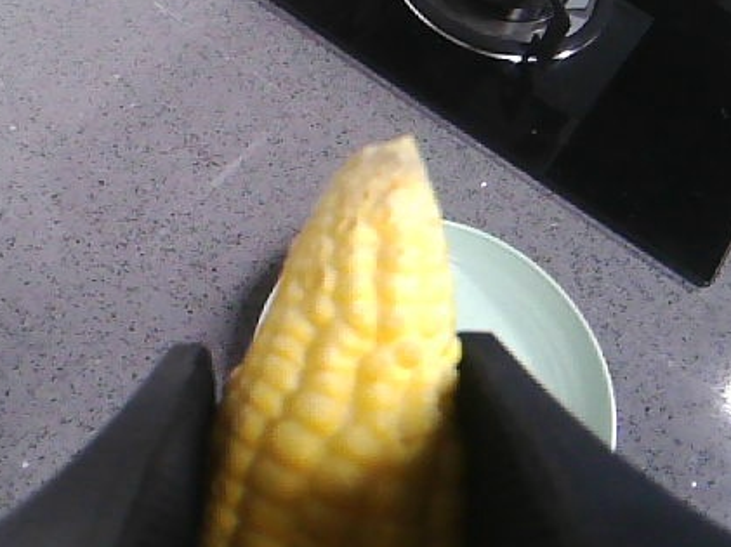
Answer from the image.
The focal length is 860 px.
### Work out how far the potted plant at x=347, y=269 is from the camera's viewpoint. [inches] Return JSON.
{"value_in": null}

### Point to the corn cob. Return JSON.
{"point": [341, 393]}

### Please report how much more distance separates the camera from the green plate at x=558, y=341 than from the surface at x=320, y=358. [inches] Return JSON.
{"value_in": 15.9}

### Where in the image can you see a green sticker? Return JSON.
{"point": null}

